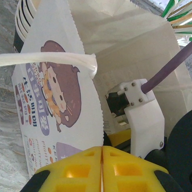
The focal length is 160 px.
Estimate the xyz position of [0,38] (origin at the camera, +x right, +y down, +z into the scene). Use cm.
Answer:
(-18.8, -11.3, 31.1)

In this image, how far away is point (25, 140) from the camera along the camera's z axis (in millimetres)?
278

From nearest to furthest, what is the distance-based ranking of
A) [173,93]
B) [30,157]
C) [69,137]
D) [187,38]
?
[69,137] < [173,93] < [30,157] < [187,38]

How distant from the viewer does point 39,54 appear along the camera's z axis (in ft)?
0.28

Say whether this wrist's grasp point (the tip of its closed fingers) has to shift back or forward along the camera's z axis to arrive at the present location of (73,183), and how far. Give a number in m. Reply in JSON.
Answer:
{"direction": "back", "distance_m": 0.035}

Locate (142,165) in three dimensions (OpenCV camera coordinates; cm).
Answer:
(2.0, 3.0, 6.7)

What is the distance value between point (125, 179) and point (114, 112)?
0.322 ft

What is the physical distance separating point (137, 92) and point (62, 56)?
79 millimetres

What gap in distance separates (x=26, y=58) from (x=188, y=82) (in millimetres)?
172

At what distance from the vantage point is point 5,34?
317 mm

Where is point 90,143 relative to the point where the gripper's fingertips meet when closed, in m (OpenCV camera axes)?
(-0.007, -0.001, 0.020)

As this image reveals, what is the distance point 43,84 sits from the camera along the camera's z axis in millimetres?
161

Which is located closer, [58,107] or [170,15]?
[58,107]

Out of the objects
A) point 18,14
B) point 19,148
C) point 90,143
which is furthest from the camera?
point 19,148

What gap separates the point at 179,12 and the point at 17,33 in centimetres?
43.8

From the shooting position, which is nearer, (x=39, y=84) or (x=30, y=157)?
(x=39, y=84)

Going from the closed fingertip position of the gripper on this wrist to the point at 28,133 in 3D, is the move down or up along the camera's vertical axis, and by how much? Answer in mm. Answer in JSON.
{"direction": "down", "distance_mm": 24}

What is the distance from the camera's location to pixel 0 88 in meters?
0.30

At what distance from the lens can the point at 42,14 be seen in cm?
12.9

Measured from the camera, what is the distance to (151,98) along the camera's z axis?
14.0cm

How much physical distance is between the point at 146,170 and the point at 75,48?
3.15 inches

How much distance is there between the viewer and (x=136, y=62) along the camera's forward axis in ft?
0.73

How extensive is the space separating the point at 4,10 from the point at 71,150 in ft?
1.09

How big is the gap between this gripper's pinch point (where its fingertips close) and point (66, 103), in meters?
0.05

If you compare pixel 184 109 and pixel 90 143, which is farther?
pixel 184 109

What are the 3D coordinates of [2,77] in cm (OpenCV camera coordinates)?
(-18.0, -3.6, 30.4)

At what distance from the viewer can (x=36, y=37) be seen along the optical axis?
145 mm
